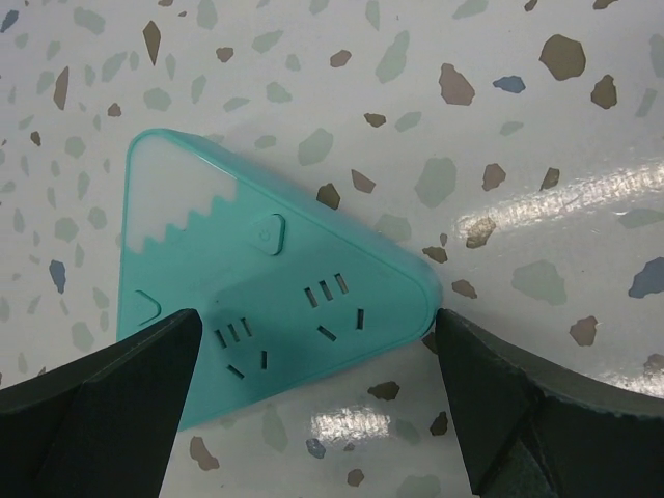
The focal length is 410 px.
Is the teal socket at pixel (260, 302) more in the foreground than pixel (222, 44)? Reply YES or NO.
YES
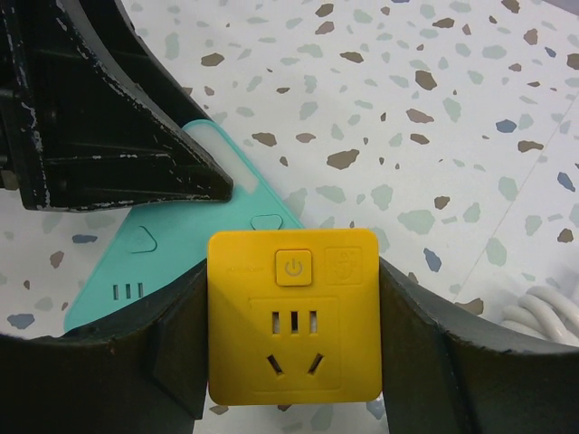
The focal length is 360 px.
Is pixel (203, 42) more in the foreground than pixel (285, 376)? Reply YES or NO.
NO
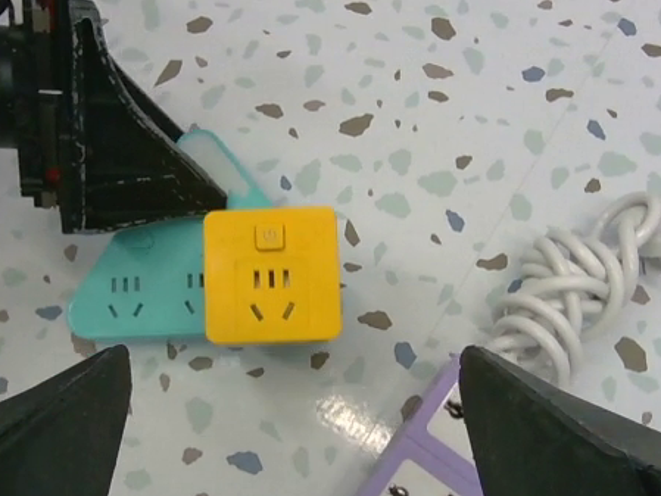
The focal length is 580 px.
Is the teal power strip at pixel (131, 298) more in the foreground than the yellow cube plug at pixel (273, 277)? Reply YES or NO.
NO
